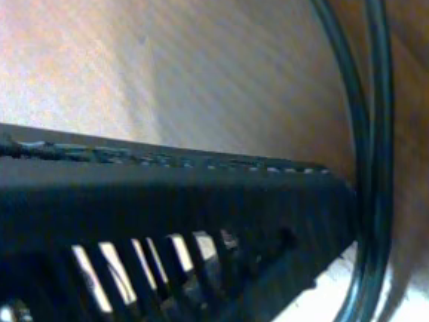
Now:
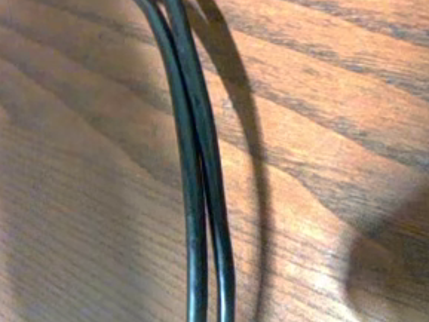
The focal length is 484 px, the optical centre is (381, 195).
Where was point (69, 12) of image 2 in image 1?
out of view
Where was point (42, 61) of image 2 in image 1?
out of view
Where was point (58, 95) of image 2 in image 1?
out of view
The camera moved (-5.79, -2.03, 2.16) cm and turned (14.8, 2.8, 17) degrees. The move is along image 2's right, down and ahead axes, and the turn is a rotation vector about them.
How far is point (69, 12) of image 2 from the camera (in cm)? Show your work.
Match in image 1: out of view, so can't triangulate
Depth ≈ 15.2 cm
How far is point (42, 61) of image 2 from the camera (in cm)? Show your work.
Match in image 1: out of view, so can't triangulate
Depth ≈ 16.1 cm
